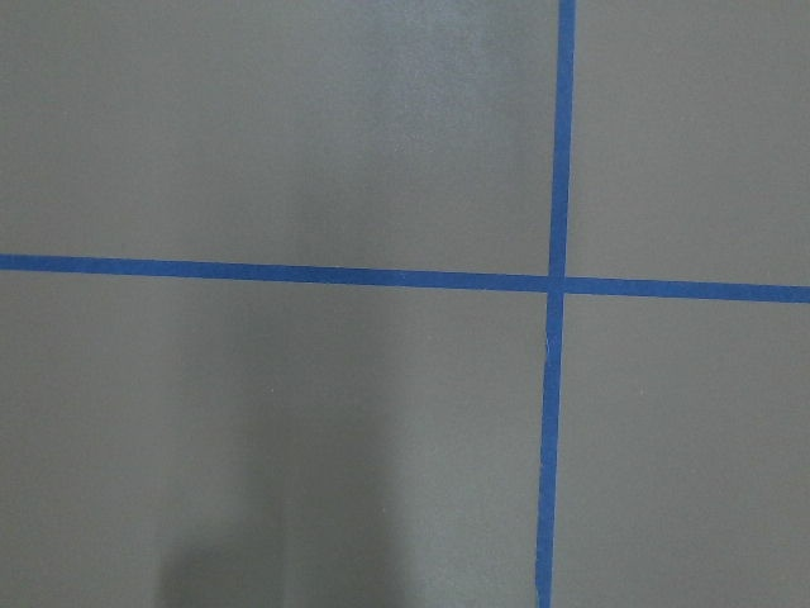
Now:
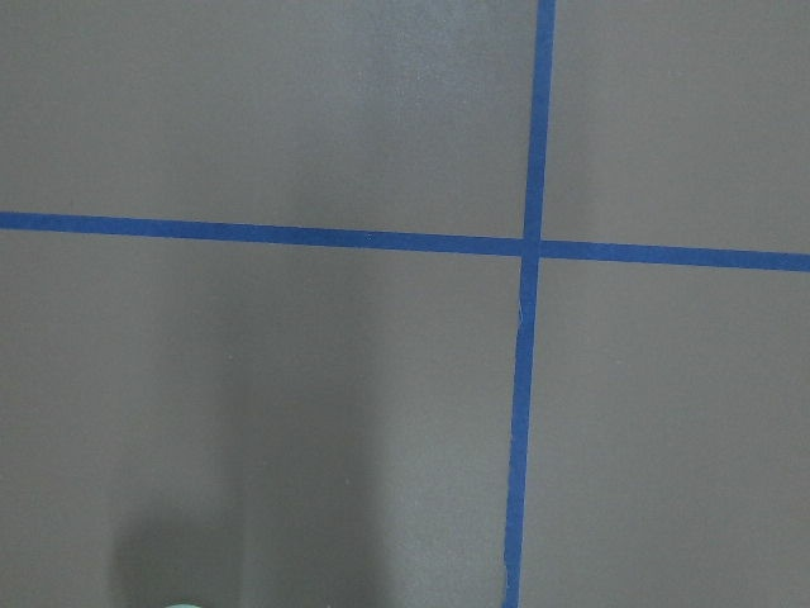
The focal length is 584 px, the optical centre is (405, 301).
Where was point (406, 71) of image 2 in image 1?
[435, 120]
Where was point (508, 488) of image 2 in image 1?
[538, 514]
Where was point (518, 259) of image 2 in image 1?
[543, 295]
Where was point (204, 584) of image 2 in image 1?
out of view
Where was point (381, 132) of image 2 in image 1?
[412, 177]
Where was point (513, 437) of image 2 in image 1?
[542, 465]
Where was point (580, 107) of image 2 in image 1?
[599, 151]
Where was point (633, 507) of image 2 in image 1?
[658, 531]
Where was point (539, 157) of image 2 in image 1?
[562, 199]
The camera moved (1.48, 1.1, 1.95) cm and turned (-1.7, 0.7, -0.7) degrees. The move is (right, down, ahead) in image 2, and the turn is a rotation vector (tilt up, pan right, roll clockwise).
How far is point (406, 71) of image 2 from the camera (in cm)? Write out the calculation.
In image 1: (435, 120)
Lens distortion: small
Corrected for the turn = (435, 120) rotated by (1.7, -0.7, 0.7) degrees = (430, 101)
Parallax in y = 101 − 71 = 30 px
Pixels from centre = 101 − 301 = -200 px
Depth = (focal length × move down − pixels from centre × move ahead) / parallax = (584 × 1.1 − (-200) × 1.95) / 30 = (642.4 − (-390)) / 30 = 1032.4 / 30 = 34.4 cm
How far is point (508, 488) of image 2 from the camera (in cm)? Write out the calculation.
In image 1: (538, 514)
Lens distortion: small
Corrected for the turn = (538, 514) rotated by (1.7, -0.7, 0.7) degrees = (527, 496)
Parallax in x = 527 − 508 = 19 px
Pixels from centre = 527 − 405 = 122 px
Depth = (focal length × move right − pixels from centre × move ahead) / parallax = (584 × 1.48 − 122 × 1.95) / 19 = (864.32 − 237.9) / 19 = 626.42 / 19 = 33.0 cm
